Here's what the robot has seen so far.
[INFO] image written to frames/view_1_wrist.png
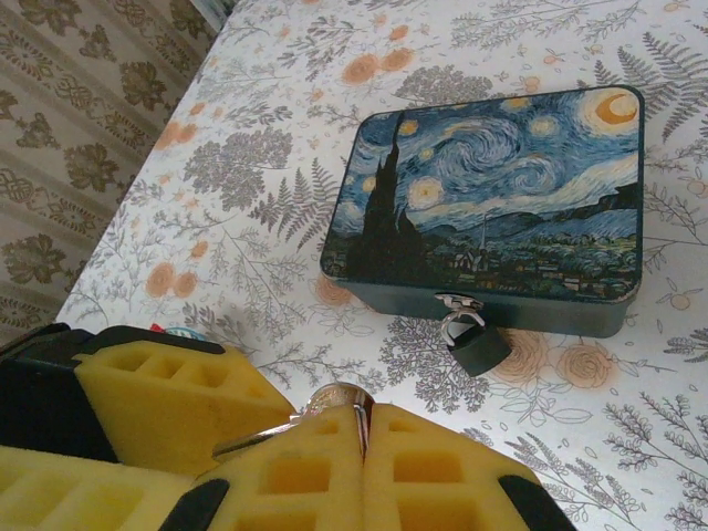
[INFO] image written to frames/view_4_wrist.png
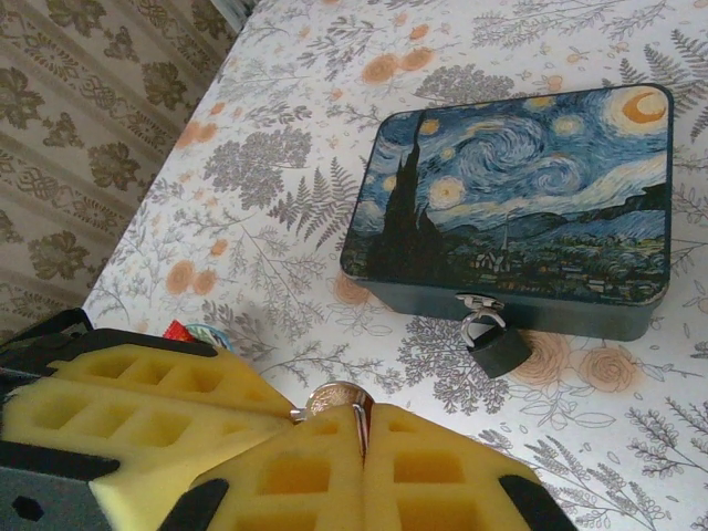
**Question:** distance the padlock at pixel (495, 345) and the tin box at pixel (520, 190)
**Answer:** 9.3 centimetres

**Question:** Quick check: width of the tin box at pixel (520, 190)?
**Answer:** 17.6 centimetres

